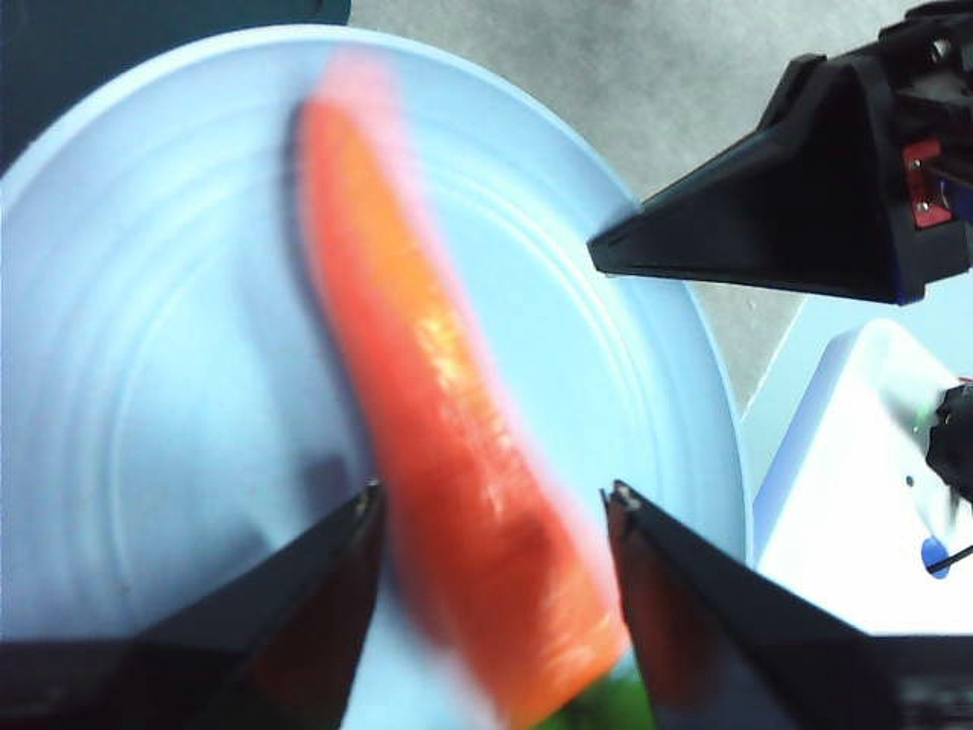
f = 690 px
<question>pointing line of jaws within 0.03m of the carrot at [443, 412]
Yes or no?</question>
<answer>Yes</answer>
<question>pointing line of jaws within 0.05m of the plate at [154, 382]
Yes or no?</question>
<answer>No</answer>
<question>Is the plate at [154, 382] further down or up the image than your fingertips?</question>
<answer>Up</answer>
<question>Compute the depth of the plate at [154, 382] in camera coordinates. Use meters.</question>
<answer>About 0.157m</answer>
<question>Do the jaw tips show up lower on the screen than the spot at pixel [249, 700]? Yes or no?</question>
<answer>No</answer>
